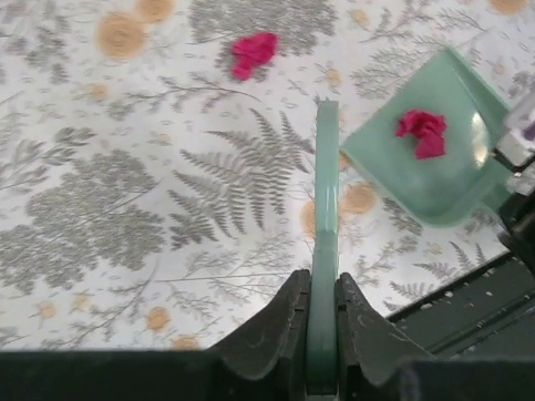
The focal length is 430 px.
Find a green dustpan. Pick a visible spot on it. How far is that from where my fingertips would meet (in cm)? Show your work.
Where the fingertips would meet: pixel (321, 279), depth ≈ 14.9 cm
Green dustpan: pixel (440, 191), depth ≈ 42.2 cm
Ahead = object depth - fingertip depth = 42.2 - 14.9 = 27.3 cm
Right of the fingertips ≈ 11.2 cm
Down from the fingertips ≈ -5.1 cm
Total distance = √(ahead² + right² + down²) = √(27.3² + 11.2² + (-5.1)²) = 29.9 cm
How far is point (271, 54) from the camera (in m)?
0.381
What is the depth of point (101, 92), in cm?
37.0
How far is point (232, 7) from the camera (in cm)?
38.3
